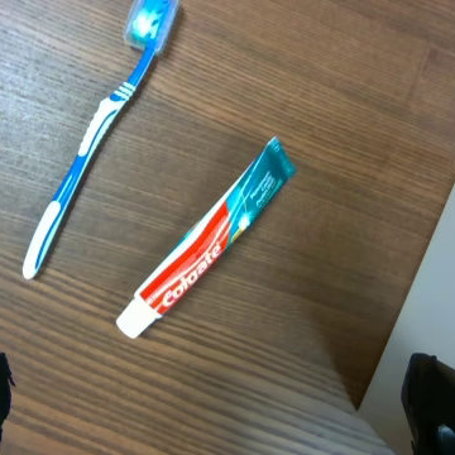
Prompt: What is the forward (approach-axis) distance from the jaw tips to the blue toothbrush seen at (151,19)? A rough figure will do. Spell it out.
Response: nineteen centimetres

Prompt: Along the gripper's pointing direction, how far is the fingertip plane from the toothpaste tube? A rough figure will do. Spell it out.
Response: fourteen centimetres

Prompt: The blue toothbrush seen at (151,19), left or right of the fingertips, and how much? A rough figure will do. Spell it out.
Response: three centimetres left

